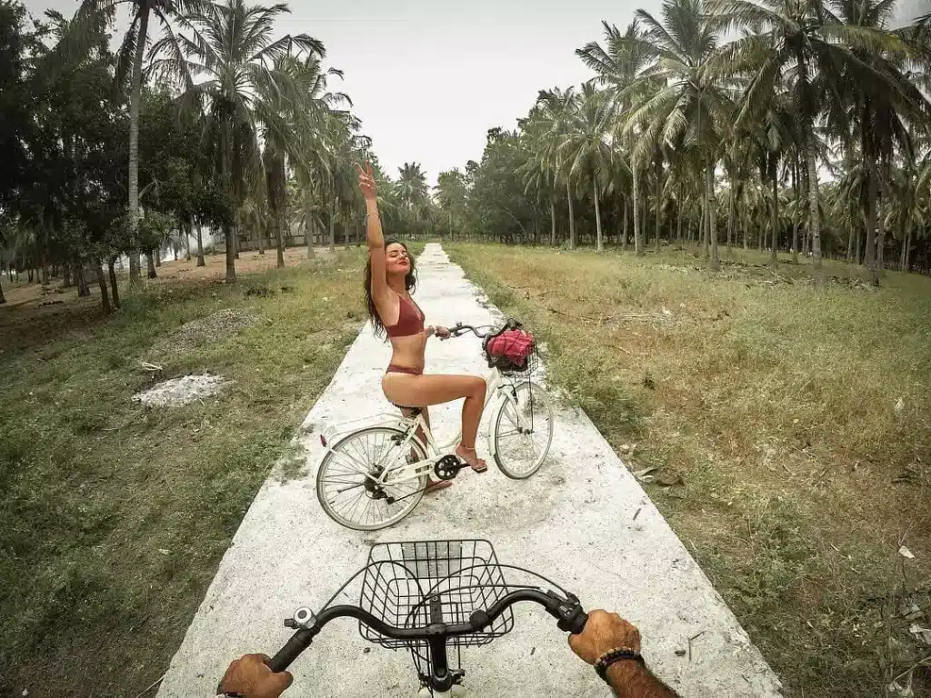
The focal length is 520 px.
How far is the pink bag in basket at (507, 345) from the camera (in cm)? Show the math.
Endpoints: (486, 347), (534, 347)
Real size: about 33.5 cm
Size in the image = 534 - 486 = 48 px
Distance = focal length * real size / size in the image = 520 * 33.5 / 48 = 362.9 cm
